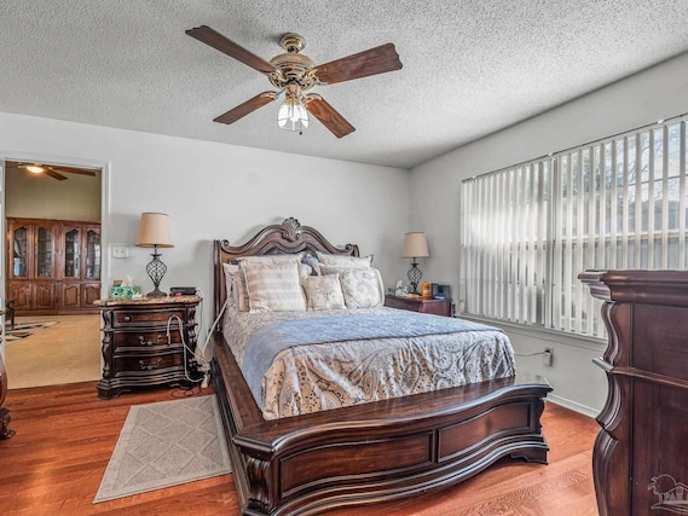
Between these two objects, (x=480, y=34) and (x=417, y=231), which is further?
(x=417, y=231)

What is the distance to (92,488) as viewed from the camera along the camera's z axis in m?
1.74

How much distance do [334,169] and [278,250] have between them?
4.35 feet

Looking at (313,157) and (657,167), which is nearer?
(657,167)

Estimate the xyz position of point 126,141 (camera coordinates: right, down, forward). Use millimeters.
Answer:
(-2213, -1176, 3438)

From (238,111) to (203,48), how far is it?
0.40 meters

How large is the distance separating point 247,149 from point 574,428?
3963mm

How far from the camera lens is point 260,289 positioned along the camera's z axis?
10.0 ft

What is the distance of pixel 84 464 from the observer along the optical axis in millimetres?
1943

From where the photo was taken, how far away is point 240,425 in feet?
5.27

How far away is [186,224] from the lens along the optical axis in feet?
12.1

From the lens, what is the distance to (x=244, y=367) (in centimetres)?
217

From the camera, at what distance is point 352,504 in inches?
63.8

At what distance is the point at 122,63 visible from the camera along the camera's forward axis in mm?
2271

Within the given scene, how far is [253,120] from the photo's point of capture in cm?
321

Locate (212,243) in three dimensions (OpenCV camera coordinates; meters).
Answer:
(-1.47, -0.16, 3.82)

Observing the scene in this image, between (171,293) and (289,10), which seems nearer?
(289,10)

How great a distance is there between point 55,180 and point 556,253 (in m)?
8.99

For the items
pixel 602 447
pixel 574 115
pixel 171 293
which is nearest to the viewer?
pixel 602 447

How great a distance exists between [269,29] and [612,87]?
98.1 inches

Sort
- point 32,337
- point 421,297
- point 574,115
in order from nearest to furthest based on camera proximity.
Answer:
1. point 574,115
2. point 421,297
3. point 32,337

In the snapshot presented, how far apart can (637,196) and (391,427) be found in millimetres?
2334

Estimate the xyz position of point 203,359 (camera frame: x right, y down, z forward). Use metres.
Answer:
(-1.44, 1.04, 3.49)
